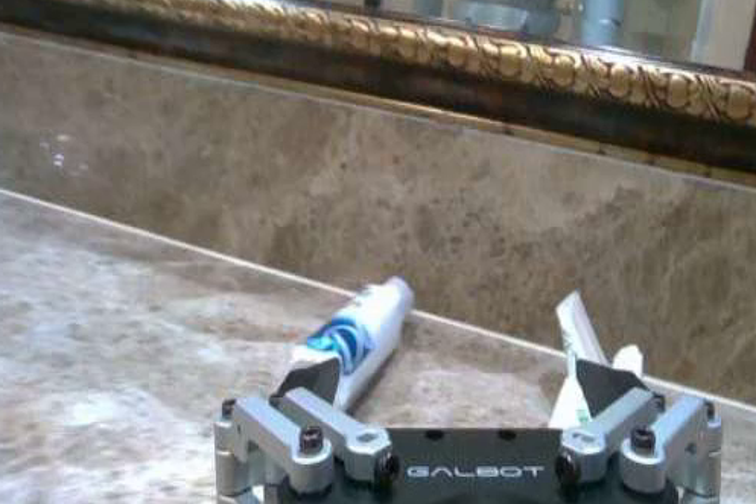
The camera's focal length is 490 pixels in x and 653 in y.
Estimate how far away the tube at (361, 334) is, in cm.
30.8
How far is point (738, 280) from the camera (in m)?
0.355
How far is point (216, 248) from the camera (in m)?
0.454
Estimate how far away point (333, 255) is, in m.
0.427
